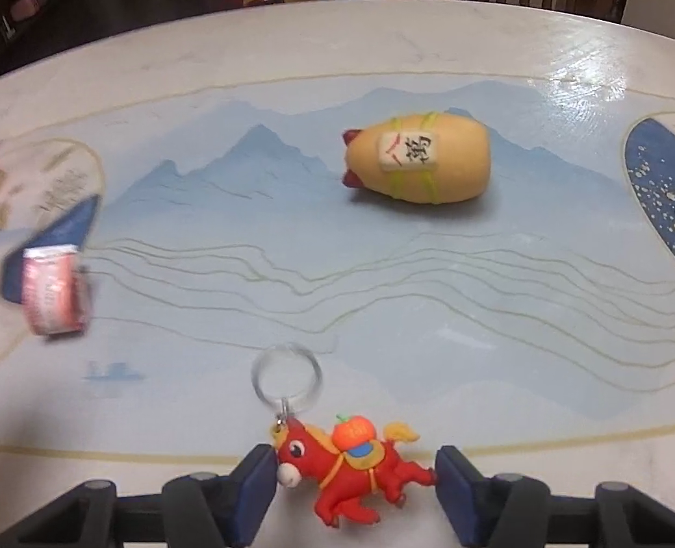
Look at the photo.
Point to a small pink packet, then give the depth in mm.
[52, 287], 218 mm
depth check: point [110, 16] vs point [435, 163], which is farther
point [110, 16]
